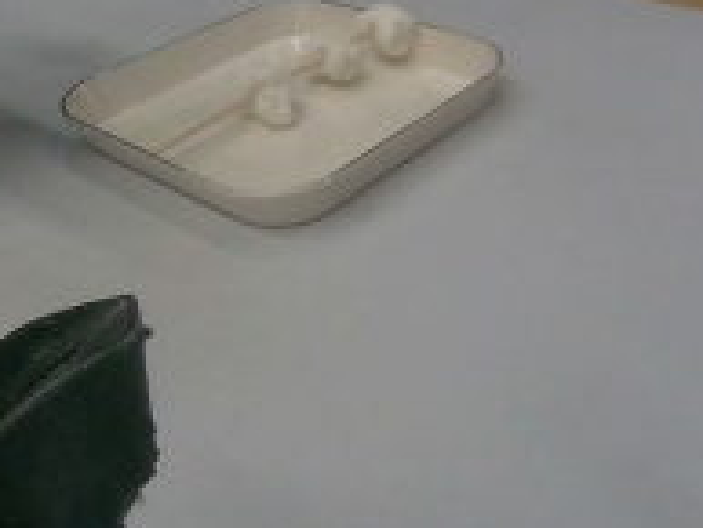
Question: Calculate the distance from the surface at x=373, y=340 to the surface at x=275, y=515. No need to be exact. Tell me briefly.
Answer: From the surface at x=373, y=340 to the surface at x=275, y=515 it is 6 cm.

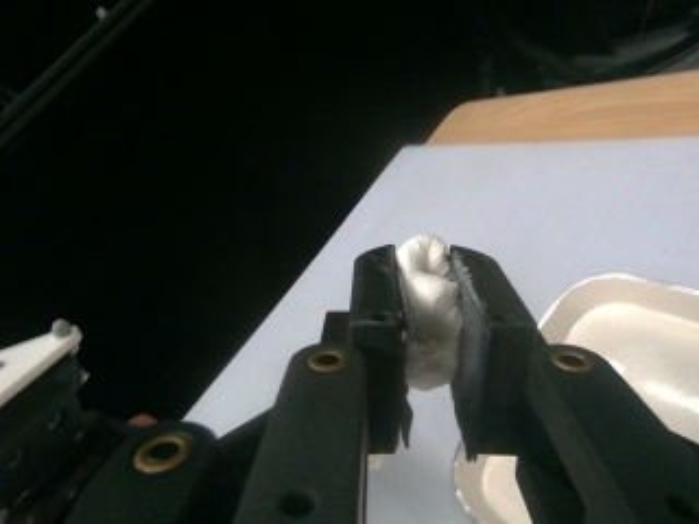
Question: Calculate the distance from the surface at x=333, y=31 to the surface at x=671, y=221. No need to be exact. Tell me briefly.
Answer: From the surface at x=333, y=31 to the surface at x=671, y=221 it is 97 cm.

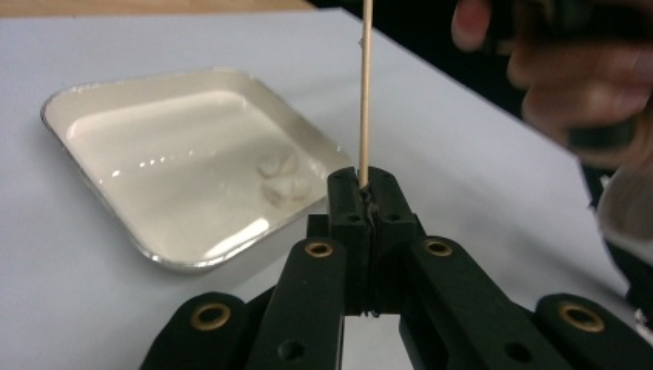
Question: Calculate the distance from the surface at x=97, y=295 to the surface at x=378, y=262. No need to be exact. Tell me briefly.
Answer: From the surface at x=97, y=295 to the surface at x=378, y=262 it is 13 cm.

